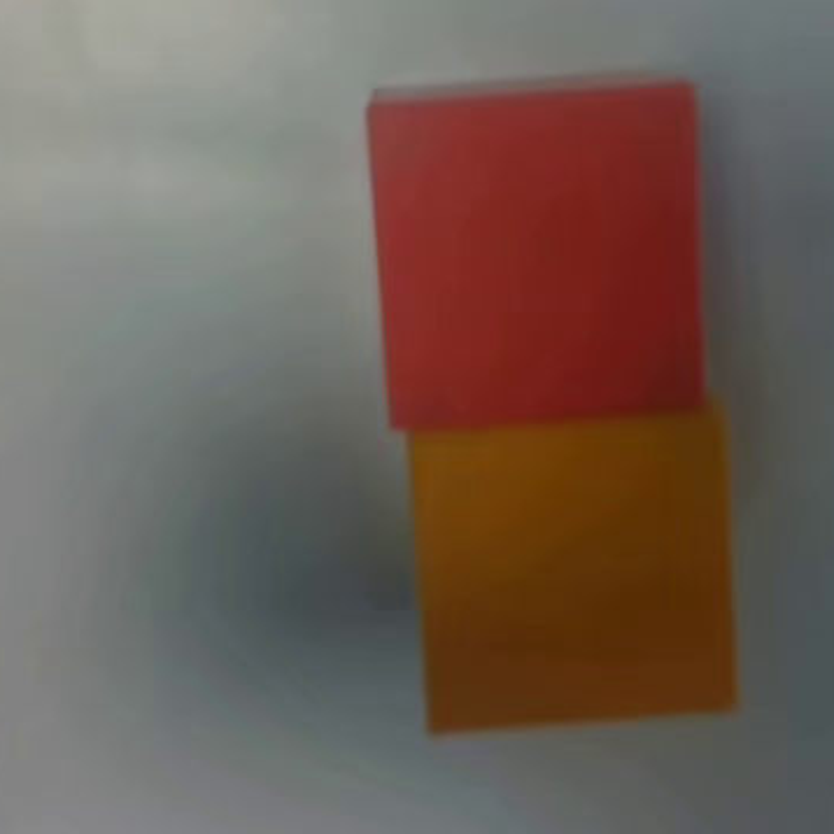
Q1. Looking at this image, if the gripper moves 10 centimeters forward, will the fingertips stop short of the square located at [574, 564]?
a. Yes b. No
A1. b. No

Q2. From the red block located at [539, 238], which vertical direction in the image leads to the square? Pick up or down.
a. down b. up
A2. a. down

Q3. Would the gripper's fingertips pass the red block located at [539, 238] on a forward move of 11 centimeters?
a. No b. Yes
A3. b. Yes

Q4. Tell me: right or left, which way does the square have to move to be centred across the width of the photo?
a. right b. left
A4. b. left

